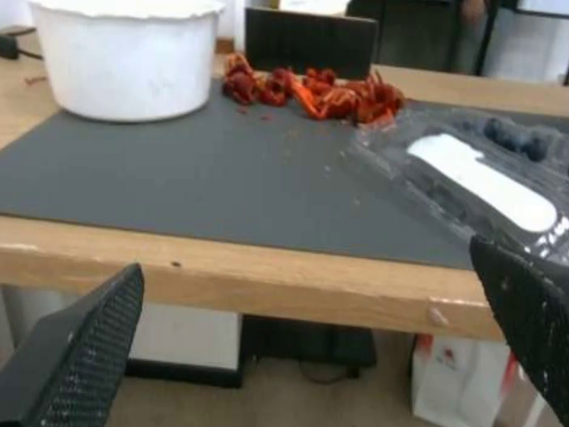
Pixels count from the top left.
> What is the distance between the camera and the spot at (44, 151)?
35.7 centimeters
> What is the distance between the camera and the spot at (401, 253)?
28.7 centimeters
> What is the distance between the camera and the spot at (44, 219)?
27.4 centimeters
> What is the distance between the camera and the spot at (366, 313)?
25.4 centimeters
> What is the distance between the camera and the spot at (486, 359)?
103.5 centimeters
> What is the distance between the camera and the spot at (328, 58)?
70.4 centimeters
